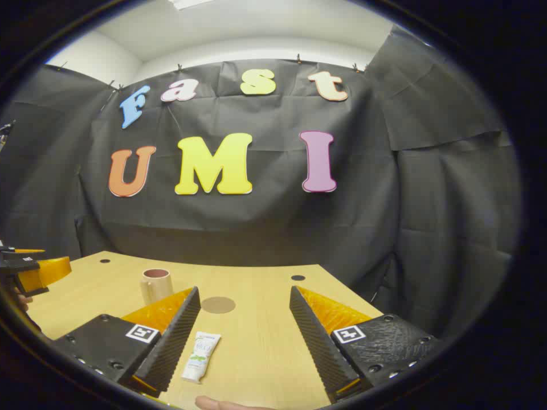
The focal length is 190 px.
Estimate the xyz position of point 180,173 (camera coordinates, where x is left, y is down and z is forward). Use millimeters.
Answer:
(431, -173, 770)

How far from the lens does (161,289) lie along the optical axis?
0.360 meters

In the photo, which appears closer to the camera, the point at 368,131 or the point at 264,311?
the point at 264,311

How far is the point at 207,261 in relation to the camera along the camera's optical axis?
75.7cm

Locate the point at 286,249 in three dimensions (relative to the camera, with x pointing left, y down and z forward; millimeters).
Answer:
(-62, 222, 782)

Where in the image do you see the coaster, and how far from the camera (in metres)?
(217, 305), 0.410 metres

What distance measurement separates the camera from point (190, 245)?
0.747 meters

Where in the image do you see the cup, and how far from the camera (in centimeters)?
(156, 283), 35.0 centimeters

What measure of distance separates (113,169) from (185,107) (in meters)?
0.590

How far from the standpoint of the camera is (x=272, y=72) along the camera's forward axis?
32.73 inches

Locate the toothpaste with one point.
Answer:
(200, 356)

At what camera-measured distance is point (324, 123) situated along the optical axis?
2.587ft

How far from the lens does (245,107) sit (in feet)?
2.681

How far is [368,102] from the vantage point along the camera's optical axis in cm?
77.9

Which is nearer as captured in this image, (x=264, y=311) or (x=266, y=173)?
(x=264, y=311)

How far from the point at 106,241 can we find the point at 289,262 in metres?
1.023

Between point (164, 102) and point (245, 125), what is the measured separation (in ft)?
1.899

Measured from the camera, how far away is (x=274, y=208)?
0.760 meters

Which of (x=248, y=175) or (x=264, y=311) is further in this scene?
(x=248, y=175)

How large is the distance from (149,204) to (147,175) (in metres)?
0.174
